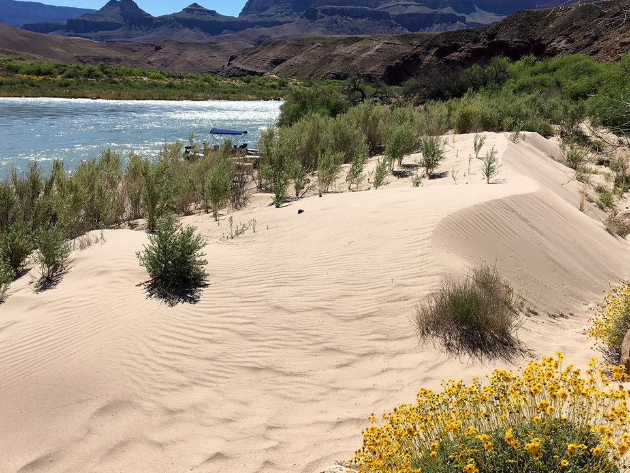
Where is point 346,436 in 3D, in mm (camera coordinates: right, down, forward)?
(237, 1501, 4266)

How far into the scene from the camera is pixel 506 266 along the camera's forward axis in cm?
741

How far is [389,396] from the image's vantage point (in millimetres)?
4723

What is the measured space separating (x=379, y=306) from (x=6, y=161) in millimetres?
17099

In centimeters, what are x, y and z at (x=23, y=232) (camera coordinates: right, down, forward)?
(-400, -5, 798)

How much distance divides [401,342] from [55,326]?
139 inches

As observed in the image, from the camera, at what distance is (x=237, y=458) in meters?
4.15

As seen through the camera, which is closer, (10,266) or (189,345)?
(189,345)

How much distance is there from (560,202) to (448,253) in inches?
181

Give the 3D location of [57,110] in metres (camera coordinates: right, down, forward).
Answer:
(-16.03, -7.87, 36.34)

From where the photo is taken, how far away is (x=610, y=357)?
528cm

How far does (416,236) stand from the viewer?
7473 millimetres

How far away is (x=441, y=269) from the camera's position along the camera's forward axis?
667 centimetres

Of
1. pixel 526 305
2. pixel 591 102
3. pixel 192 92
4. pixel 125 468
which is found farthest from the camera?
pixel 192 92

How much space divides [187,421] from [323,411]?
3.60ft

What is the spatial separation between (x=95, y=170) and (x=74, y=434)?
29.8ft

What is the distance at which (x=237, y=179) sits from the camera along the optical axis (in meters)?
13.8

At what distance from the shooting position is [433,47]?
162 ft

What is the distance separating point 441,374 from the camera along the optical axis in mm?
4996

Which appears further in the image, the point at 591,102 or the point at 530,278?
the point at 591,102

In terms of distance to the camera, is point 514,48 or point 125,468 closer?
point 125,468

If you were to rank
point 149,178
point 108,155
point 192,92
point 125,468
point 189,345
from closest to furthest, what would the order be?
1. point 125,468
2. point 189,345
3. point 149,178
4. point 108,155
5. point 192,92

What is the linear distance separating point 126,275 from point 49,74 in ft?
215
